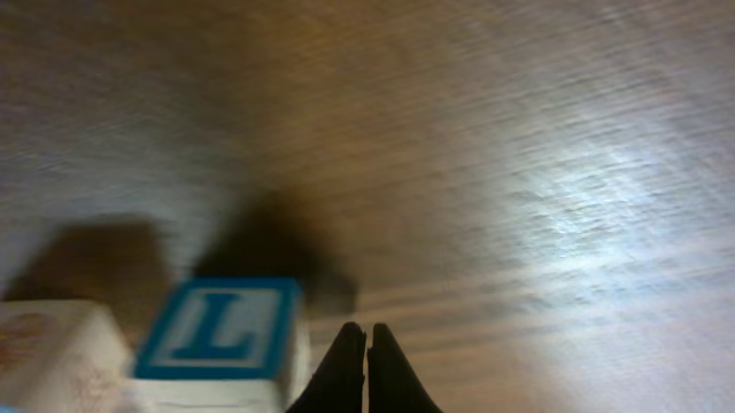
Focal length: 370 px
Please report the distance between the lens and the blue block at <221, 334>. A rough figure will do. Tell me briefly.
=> Looks like 8 cm.
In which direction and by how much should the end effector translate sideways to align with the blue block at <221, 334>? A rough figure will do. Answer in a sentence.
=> It comes to 3 cm to the left.
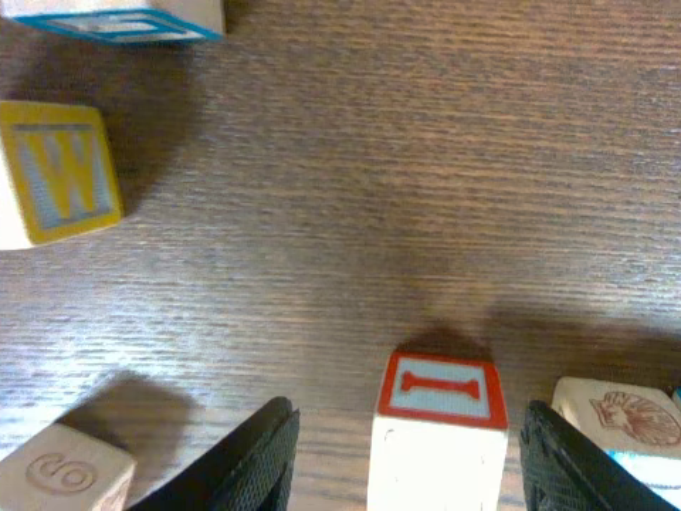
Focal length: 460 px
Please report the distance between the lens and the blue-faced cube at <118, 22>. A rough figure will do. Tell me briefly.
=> Looks like 9 cm.
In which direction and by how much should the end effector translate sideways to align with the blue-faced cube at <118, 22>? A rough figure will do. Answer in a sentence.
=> It comes to 6 cm to the left.
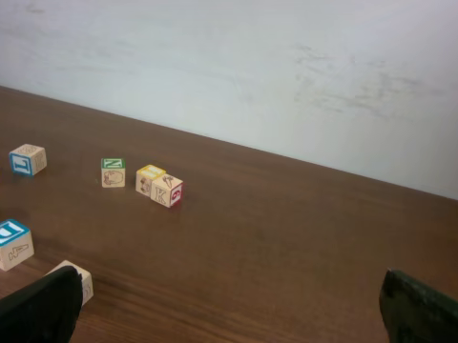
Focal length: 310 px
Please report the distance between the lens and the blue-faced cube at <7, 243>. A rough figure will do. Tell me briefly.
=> Looks like 27 cm.
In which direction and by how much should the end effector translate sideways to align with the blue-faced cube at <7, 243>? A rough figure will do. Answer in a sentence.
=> It comes to 20 cm to the left.
